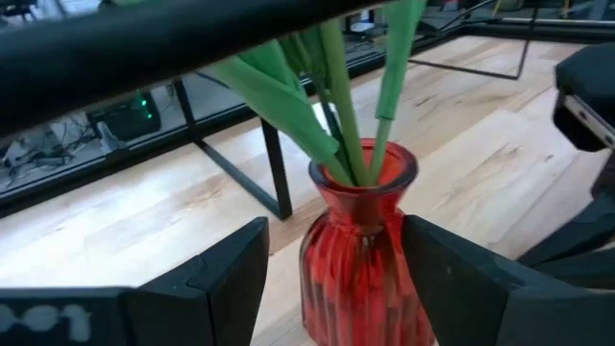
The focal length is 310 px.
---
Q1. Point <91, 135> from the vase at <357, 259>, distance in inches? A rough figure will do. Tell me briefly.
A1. The distance is about 121 in.

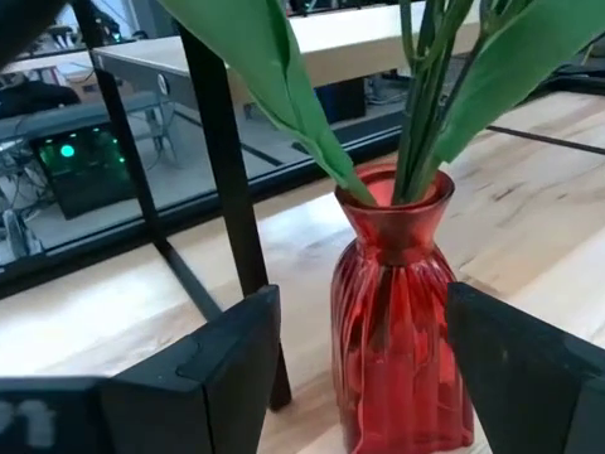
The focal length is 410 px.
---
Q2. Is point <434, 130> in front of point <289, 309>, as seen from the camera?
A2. Yes

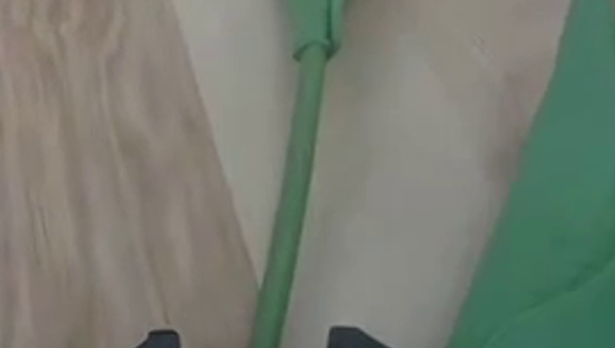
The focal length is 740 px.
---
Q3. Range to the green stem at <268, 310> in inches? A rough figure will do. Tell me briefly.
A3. Roughly 4 in.

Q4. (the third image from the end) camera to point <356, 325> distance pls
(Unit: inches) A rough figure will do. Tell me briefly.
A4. Its depth is about 5 in.

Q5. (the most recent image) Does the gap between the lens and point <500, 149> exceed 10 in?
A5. No

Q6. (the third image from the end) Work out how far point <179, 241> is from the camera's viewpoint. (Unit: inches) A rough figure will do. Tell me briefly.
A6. Depth: 10 in.

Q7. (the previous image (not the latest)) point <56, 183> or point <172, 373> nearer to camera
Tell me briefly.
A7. Point <172, 373> is nearer.

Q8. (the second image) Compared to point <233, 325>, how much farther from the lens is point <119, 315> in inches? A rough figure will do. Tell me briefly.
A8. By about 7 in.

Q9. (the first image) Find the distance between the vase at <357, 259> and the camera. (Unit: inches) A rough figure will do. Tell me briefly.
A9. It's about 5 in away.

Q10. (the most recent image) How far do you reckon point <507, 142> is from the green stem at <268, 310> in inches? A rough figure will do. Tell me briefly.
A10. It's about 2 in.

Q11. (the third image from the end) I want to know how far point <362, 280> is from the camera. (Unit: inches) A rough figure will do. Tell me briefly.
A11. Around 5 in.

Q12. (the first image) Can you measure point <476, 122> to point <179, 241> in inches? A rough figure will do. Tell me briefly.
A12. About 13 in, straight-line.

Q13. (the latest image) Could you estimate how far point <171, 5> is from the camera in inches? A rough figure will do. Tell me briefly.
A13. About 6 in.

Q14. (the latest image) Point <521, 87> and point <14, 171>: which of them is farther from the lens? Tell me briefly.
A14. Point <521, 87>, I'd say.

